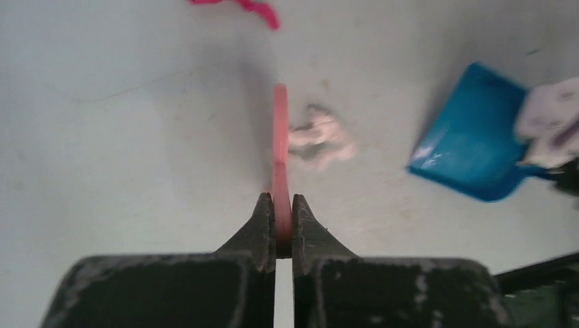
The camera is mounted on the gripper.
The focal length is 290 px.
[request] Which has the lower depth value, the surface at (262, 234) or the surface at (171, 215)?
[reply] The surface at (262, 234).
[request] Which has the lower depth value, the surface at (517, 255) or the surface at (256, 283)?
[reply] The surface at (256, 283).
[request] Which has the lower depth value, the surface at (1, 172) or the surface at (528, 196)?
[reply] The surface at (1, 172).
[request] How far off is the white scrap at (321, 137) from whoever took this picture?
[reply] 12.4 in.
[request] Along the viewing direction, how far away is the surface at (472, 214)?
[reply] 13.5 in.
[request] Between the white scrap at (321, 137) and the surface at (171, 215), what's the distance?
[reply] 7.1 in.
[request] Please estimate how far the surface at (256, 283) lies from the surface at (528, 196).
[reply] 16.4 in.
